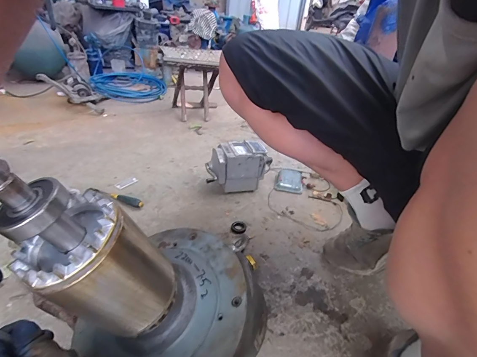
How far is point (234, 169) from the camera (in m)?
0.826
